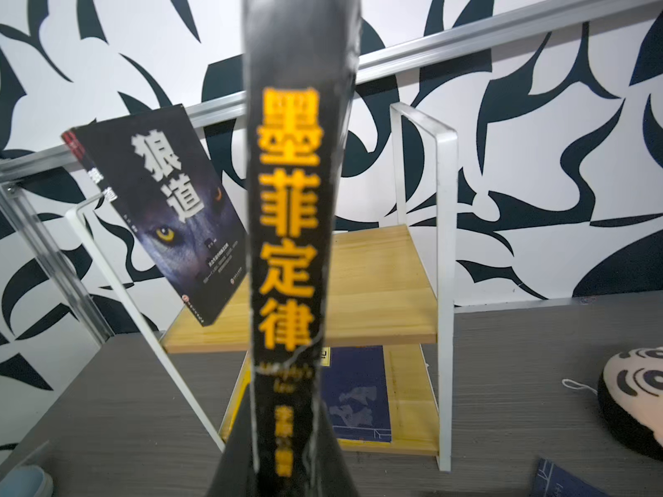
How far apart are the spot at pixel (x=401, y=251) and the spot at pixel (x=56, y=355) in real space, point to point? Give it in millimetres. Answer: Close to 763 mm.
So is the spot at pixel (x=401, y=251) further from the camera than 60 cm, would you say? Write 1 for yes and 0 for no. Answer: 0
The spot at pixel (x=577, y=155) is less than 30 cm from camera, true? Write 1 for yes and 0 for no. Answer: 0
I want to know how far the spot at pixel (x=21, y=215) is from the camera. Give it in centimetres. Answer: The depth is 49.3 cm.
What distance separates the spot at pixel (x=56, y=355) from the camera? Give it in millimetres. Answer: Roughly 549 mm.
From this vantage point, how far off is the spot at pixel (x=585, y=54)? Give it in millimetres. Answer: 413 mm.
